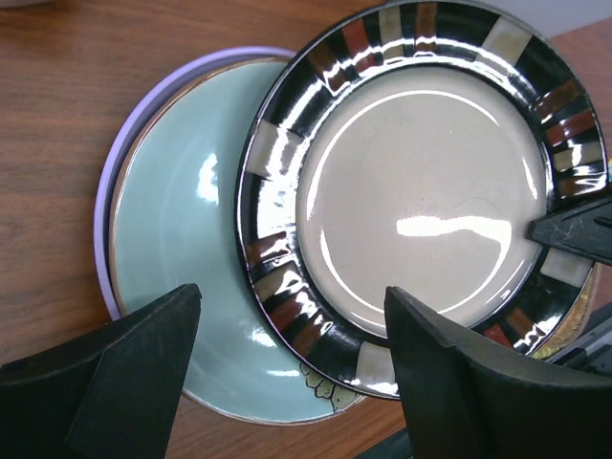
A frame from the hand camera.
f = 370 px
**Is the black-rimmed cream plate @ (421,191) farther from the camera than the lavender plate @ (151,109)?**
yes

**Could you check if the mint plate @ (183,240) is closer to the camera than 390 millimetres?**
yes

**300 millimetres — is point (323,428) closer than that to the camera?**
yes

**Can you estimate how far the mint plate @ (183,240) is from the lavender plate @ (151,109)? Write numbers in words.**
sixty millimetres

